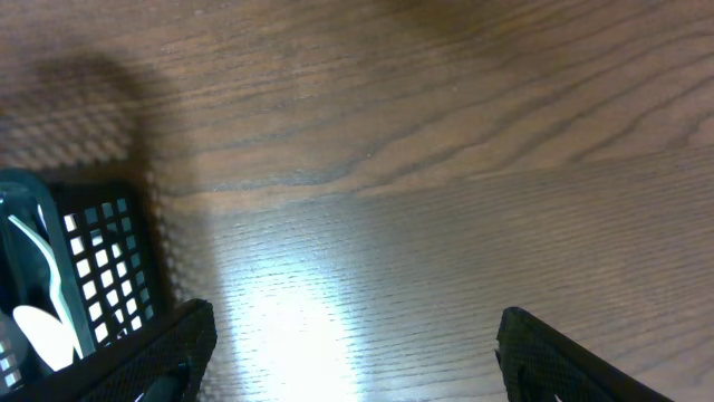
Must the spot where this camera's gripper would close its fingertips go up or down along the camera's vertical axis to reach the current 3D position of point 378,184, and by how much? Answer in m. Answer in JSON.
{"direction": "up", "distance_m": 0.045}

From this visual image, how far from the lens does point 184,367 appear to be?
81 mm

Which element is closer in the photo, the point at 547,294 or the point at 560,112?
the point at 560,112

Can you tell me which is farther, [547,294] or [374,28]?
[547,294]

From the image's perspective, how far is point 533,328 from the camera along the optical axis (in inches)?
3.12

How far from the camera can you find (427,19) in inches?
8.95

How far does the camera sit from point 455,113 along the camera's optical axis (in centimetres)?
23.7

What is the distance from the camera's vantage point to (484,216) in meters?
0.25

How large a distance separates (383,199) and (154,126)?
0.533 feet

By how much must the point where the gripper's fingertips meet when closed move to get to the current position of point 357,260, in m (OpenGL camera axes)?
(0.003, -0.008, -0.161)

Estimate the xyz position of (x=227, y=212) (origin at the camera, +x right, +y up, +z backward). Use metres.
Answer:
(-0.088, -0.009, -0.252)

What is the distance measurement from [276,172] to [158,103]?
9.0 cm

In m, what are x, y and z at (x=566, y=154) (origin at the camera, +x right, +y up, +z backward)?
(0.141, 0.030, -0.240)

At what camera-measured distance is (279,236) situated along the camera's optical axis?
25.4cm

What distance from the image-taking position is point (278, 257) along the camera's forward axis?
0.26 metres

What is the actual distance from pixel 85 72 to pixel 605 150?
0.35m

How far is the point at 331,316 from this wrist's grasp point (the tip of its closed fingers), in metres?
0.18

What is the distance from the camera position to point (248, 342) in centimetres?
26.9

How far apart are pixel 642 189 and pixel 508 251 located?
9.8 centimetres

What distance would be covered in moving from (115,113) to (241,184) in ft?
0.32

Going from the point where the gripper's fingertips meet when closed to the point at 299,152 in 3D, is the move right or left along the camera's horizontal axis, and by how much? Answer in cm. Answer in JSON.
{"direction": "left", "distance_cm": 3.6}

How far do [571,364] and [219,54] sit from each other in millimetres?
245

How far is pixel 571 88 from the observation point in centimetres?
23.2

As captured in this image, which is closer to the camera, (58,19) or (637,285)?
(58,19)

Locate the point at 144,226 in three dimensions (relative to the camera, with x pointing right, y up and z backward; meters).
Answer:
(-0.146, -0.019, -0.251)
